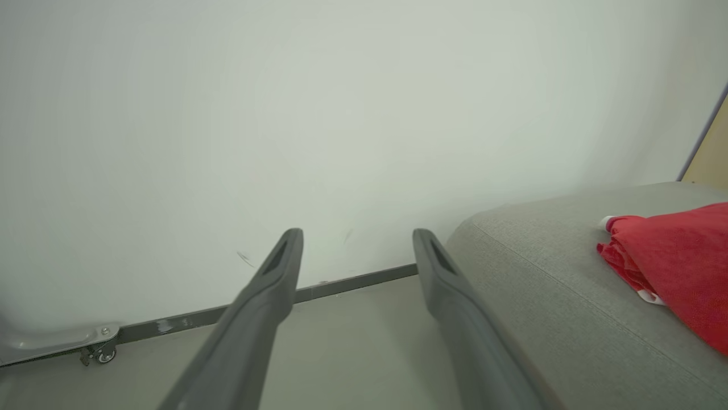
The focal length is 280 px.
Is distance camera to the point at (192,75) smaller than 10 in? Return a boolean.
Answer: False
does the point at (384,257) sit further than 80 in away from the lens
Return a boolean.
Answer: False
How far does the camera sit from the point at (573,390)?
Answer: 14.0 in.
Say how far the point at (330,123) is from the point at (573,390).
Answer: 23.8 in.
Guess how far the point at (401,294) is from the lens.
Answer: 32.2 in.
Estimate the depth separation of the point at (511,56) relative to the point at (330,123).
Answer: 3.8 in.
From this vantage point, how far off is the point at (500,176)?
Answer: 34.8 in.
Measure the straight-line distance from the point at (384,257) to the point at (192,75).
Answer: 25.4 in.
